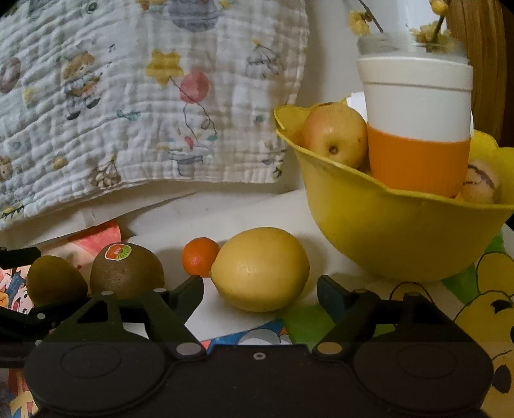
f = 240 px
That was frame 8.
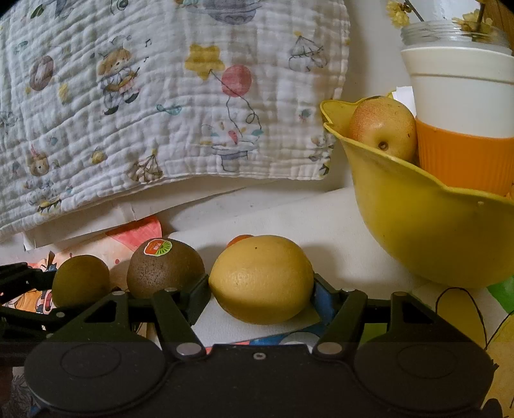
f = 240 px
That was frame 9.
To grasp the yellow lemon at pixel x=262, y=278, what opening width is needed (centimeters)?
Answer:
5.7 cm.
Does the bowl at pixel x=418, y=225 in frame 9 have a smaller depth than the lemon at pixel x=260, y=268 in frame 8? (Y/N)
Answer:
Y.
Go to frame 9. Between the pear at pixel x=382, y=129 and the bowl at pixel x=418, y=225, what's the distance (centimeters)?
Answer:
7.0 cm.
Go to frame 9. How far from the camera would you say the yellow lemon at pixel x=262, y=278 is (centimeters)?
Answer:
11.4 cm.
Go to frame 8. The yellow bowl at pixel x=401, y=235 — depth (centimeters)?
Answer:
10.9 cm.
